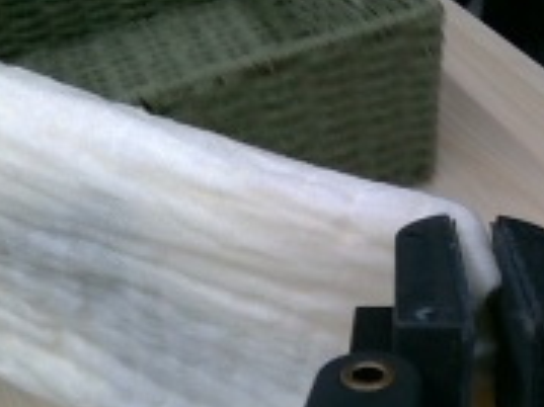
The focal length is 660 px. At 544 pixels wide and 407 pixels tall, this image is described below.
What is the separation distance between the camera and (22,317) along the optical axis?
151mm

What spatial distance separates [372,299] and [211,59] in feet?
1.391

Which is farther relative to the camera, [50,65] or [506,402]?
[50,65]

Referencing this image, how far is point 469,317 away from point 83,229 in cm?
7.8

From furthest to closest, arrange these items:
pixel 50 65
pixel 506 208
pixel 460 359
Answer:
1. pixel 50 65
2. pixel 506 208
3. pixel 460 359

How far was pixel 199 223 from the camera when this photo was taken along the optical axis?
11.5cm

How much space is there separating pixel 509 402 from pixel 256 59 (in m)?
0.252

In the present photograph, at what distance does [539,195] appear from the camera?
385 mm

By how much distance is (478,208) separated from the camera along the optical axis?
0.385 metres

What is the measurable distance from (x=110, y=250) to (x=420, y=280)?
0.066 meters

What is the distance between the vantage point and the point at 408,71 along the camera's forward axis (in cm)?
34.7

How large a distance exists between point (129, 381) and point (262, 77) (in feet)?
0.660

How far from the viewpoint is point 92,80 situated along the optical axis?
0.510 m

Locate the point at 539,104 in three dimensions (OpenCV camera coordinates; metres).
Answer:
(0.187, -0.070, 0.441)

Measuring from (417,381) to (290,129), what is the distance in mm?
281

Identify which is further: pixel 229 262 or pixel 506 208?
pixel 506 208

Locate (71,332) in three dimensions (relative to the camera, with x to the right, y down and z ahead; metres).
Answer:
(-0.040, 0.027, 0.146)

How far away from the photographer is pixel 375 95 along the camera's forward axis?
348 mm

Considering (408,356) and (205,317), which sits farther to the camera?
(205,317)

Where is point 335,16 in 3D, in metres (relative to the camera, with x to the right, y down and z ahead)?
(0.046, -0.132, 0.470)

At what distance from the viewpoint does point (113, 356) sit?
142mm

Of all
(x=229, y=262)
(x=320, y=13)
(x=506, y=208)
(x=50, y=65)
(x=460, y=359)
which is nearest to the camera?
(x=460, y=359)

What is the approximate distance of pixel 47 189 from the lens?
125mm
